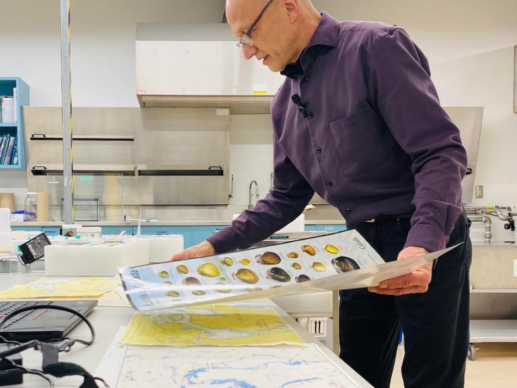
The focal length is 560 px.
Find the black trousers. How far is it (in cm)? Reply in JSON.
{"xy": [418, 326], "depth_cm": 150.4}
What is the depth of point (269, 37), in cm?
168.3
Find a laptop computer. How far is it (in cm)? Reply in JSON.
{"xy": [37, 318], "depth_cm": 109.5}
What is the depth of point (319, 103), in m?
1.665
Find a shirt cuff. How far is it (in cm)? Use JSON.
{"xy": [426, 238], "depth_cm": 128.8}
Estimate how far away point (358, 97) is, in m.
1.549
